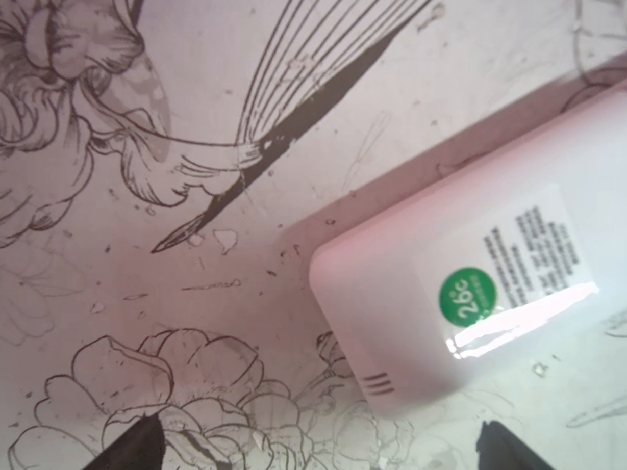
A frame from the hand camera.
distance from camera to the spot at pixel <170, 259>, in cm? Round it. 11 cm.
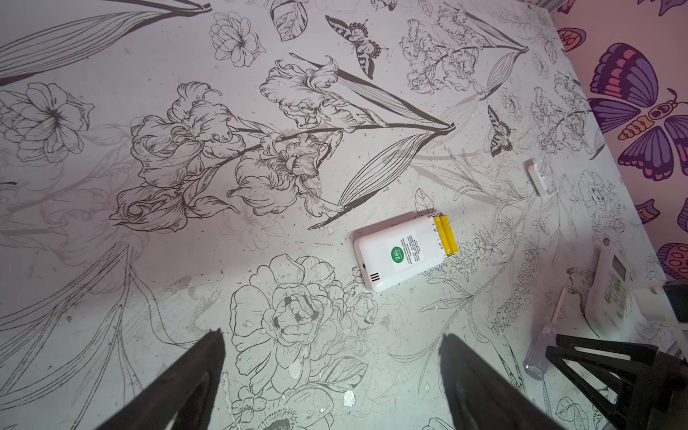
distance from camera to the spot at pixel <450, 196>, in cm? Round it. 32 cm.
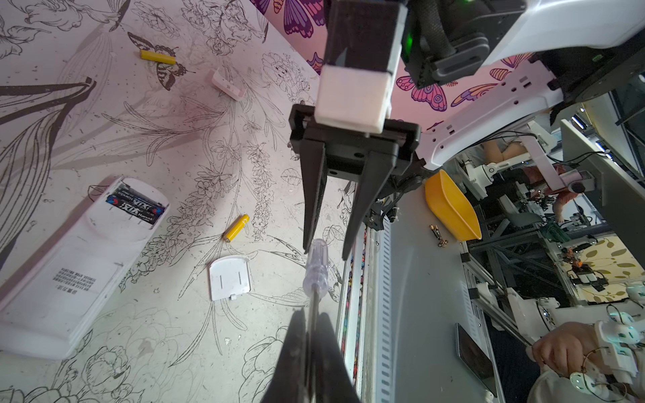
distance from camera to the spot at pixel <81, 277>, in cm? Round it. 19 cm.
